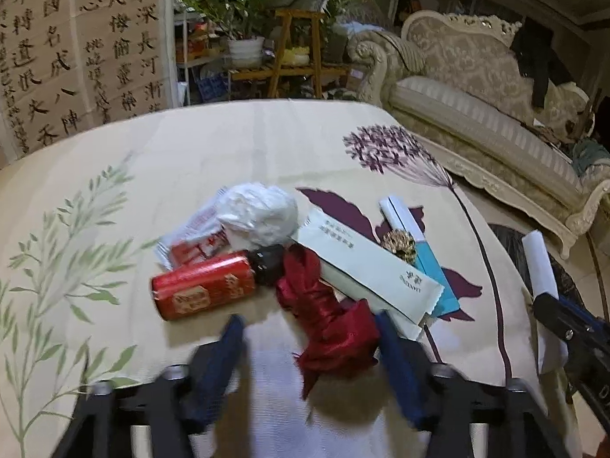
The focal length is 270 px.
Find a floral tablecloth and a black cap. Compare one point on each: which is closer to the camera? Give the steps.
Floral tablecloth: pixel (183, 150), depth ≈ 23.0 cm
Black cap: pixel (267, 265), depth ≈ 13.2 cm
Comparison: 13.2 < 23.0
Closer to the camera: black cap
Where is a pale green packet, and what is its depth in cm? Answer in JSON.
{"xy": [367, 265], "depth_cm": 14.4}
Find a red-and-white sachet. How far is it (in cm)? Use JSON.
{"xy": [196, 238], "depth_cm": 14.3}
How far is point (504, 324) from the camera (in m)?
0.137
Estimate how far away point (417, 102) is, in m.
1.191
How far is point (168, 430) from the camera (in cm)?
5.0
